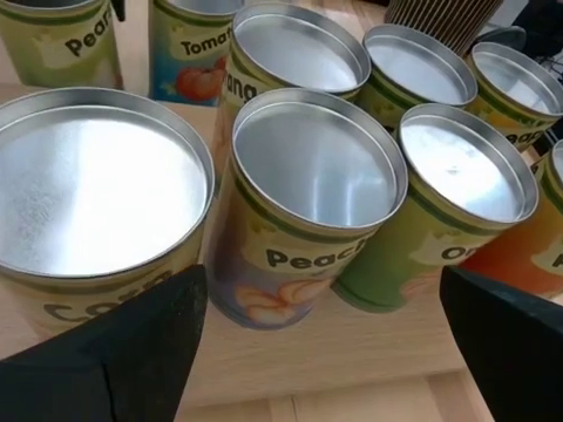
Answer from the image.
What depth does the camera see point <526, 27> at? 2614 millimeters
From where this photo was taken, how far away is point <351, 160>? 147 millimeters
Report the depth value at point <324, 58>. 184 millimeters
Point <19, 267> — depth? 91 millimeters
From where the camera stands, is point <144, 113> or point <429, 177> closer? point <144, 113>
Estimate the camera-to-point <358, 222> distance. 129 millimeters
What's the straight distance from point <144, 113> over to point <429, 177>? 109 millimeters
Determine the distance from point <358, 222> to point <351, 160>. 30 millimeters
